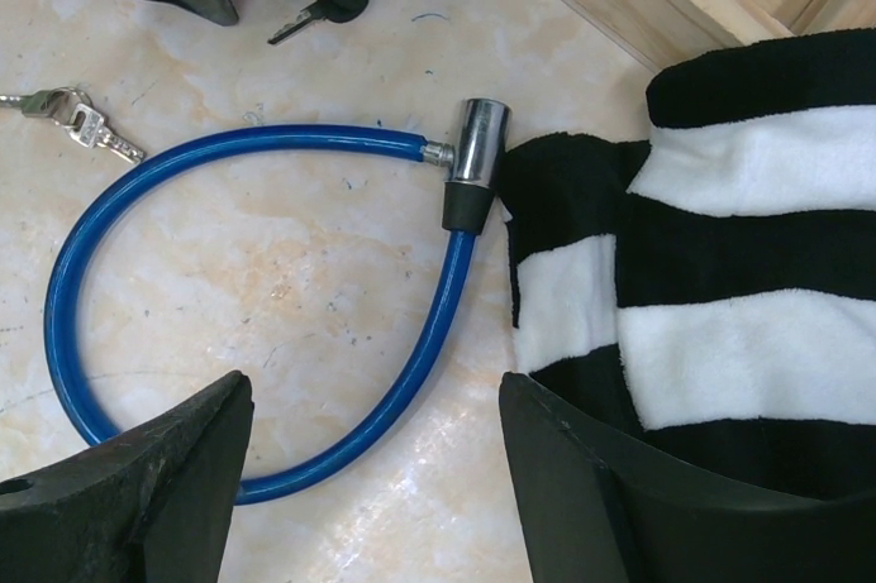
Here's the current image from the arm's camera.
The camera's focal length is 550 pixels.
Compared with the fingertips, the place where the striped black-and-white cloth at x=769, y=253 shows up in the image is higher.
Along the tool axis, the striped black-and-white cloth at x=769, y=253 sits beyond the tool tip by 9.3 centimeters.
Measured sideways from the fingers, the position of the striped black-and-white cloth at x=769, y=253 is 17.1 centimeters to the right.
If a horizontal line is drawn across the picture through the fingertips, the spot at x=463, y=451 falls below it.
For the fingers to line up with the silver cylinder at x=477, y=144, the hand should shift 4.3 centimeters to the right.
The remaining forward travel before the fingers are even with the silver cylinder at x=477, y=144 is 13.7 centimeters.
